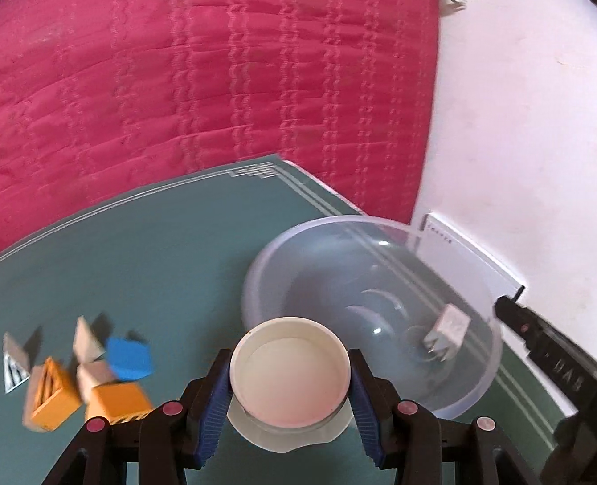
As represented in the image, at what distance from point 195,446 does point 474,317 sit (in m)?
0.262

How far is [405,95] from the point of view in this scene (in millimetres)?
616

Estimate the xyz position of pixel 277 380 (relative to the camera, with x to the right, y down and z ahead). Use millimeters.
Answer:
(-8, 51, 93)

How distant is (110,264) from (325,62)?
1.750 ft

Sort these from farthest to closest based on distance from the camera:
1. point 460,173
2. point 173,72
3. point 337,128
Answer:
1. point 460,173
2. point 337,128
3. point 173,72

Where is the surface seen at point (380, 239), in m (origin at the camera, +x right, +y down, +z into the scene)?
(0.094, -0.005, 0.308)

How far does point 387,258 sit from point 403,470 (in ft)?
0.885

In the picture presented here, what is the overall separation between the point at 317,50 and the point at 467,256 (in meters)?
0.708

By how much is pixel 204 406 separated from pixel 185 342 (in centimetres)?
15.4

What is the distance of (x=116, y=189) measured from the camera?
41.6cm

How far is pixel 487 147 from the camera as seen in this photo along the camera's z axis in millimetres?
605

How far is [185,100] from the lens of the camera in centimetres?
41.0

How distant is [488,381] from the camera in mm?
145

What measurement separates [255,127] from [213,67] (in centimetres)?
14.9

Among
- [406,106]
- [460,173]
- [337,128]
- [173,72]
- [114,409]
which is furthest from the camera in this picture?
[460,173]

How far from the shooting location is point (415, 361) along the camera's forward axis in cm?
19.5

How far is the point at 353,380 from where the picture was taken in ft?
0.291

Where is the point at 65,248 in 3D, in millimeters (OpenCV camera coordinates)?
(-343, -7, 300)

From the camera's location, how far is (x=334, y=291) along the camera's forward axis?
0.831ft

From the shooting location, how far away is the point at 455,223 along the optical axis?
0.785m

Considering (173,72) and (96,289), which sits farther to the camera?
(173,72)

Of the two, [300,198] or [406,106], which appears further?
[406,106]
